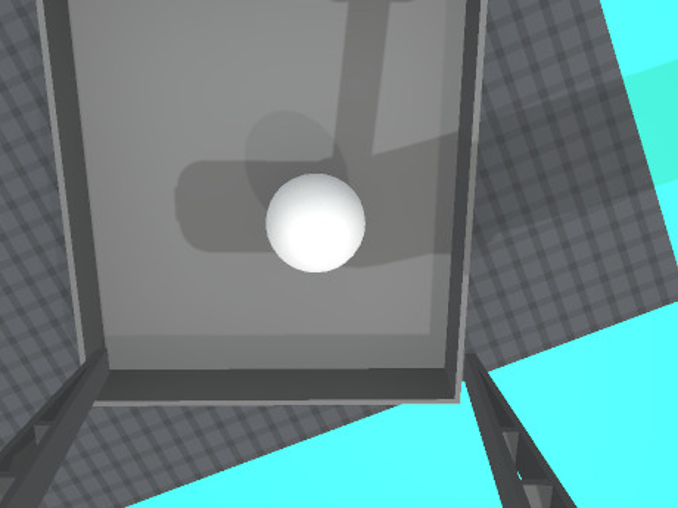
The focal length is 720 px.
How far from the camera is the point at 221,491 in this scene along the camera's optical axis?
36.2 centimetres

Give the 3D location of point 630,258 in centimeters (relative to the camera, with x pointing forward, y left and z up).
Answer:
(32.3, -12.9, -0.2)

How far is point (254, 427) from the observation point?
1.144 feet

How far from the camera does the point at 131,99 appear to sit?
28.8 centimetres

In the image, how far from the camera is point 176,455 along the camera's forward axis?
35.3 centimetres

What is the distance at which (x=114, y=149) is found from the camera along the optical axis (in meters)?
0.295

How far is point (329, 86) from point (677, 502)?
27.3cm

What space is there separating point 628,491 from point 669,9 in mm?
232

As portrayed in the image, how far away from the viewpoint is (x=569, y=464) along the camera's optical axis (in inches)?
14.23

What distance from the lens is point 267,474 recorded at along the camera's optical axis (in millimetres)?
359

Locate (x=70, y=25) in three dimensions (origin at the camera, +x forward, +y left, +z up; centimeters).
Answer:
(27.7, 10.6, 9.0)

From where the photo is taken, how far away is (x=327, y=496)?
0.364 metres
